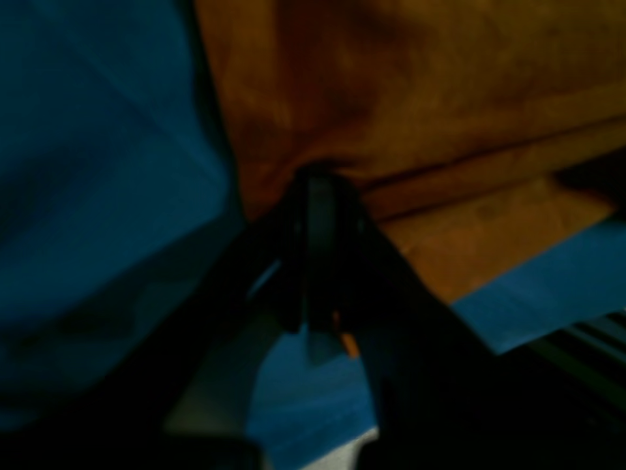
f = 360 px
Is the spot at <145, 227> less than 6 centimetres away from where the picture was taken?
=> No.
Where along the depth axis is the spot at <50, 281>, counting from the camera, in cm? Digits only.
=> 11.1
At what distance from the camera does the spot at <98, 235> appear, in cm? Digits only.
=> 11.0
Where along the depth axis is the spot at <443, 281>, counting from the camera, in cm? Digits only.
=> 13.1
